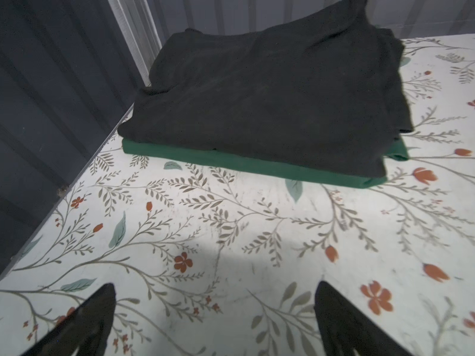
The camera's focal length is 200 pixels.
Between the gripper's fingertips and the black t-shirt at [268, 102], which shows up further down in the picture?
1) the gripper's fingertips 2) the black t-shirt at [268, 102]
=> 1
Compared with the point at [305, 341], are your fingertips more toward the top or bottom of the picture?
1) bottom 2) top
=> 2
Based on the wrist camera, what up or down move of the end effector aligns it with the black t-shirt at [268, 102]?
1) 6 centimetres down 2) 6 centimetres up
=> 2
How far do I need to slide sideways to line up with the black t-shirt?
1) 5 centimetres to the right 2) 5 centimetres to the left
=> 1
